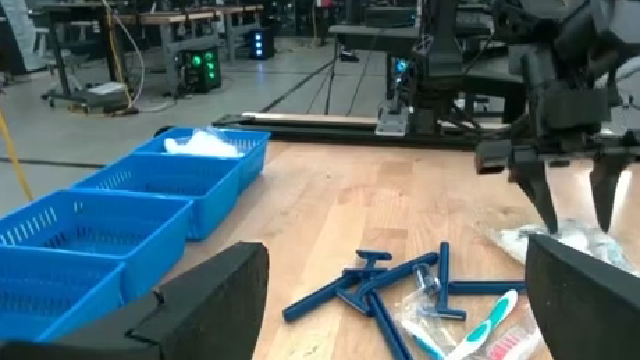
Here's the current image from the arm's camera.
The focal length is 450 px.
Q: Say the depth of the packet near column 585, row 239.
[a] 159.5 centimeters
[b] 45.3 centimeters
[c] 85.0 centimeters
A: b
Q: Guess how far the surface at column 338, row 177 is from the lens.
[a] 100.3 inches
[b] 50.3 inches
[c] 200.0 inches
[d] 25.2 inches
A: d
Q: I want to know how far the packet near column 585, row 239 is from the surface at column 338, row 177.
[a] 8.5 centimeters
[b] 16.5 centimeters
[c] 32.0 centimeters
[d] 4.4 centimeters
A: c
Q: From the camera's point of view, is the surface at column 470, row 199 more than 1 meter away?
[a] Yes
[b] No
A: b
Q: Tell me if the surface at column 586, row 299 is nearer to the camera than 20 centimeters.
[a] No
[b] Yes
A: b
